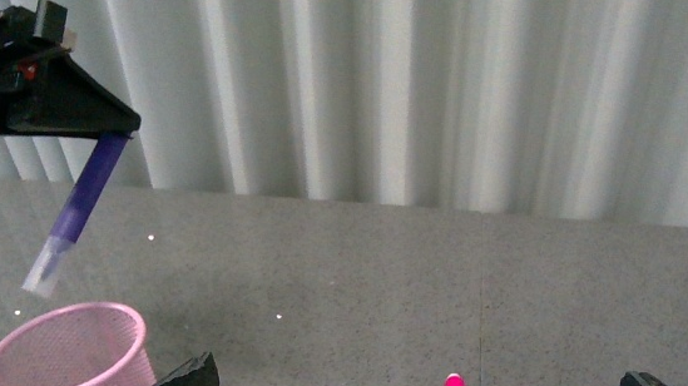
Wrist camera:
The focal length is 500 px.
In the direction the gripper is pointing, how far off is the purple pen at <75, 212> (mm)? 198 mm more.
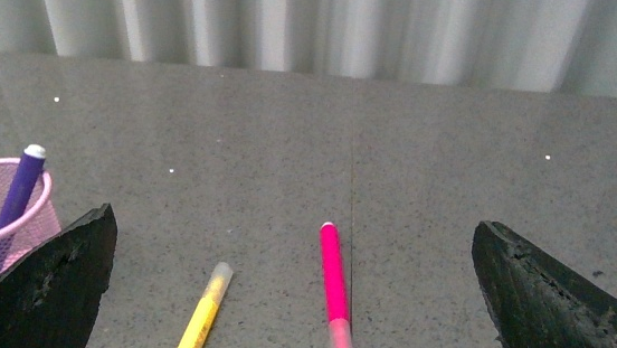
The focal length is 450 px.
In the direction the gripper is pointing, how far off is the pink pen at <338, 311> (mm)? 139 mm more.
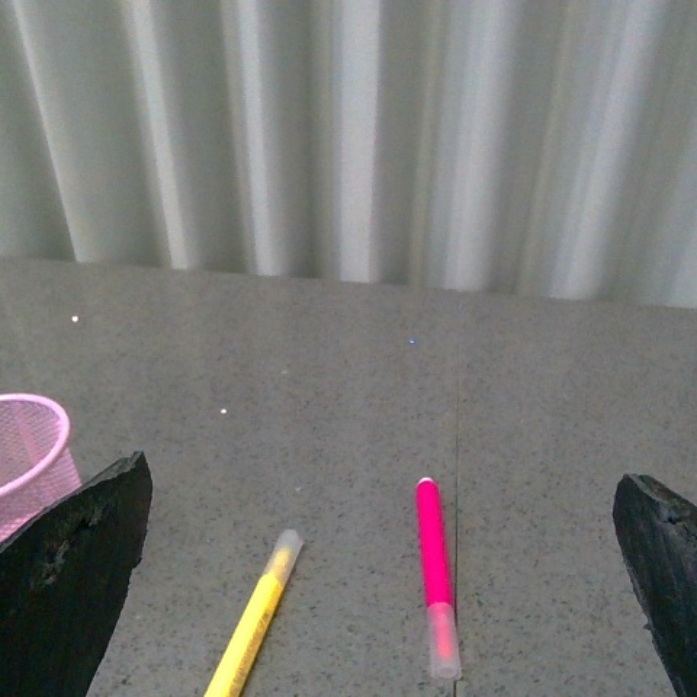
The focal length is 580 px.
In the direction the gripper is pointing, how far off is the pink pen at <439, 596> (mm)? 138 mm more.
